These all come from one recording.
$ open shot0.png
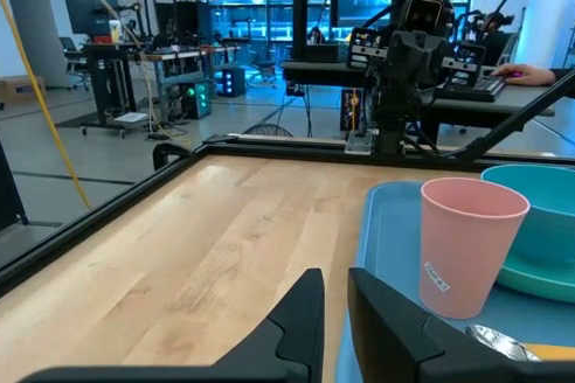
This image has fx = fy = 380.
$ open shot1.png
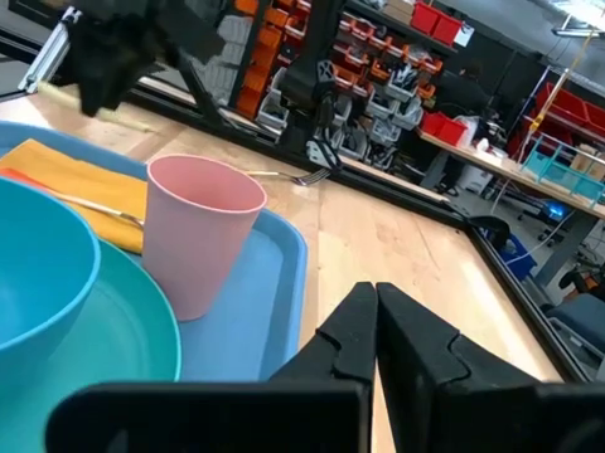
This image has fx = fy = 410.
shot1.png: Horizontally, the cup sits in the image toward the left.
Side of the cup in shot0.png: right.
